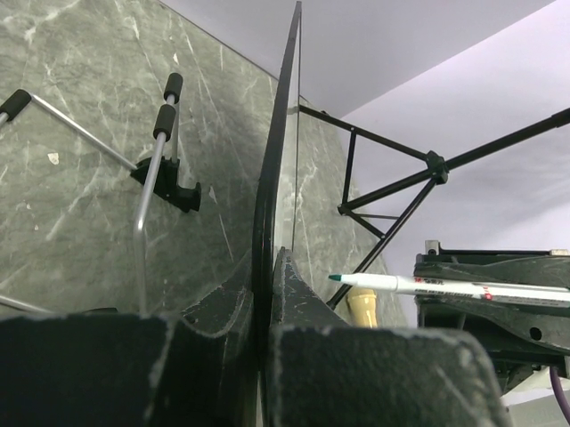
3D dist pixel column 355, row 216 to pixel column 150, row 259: 0.415 m
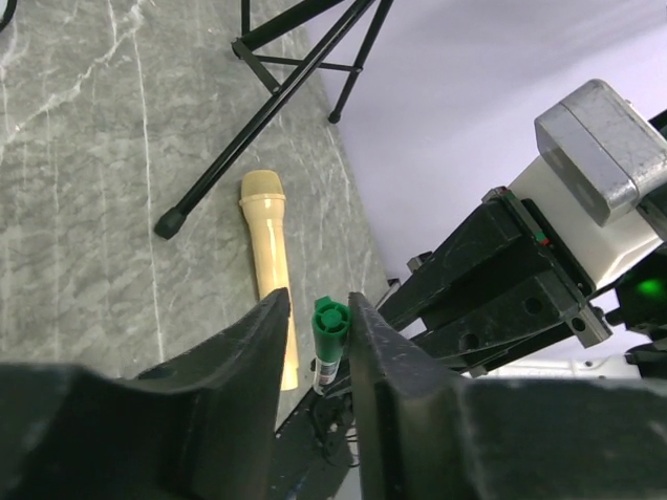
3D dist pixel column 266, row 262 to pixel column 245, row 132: 0.140 m
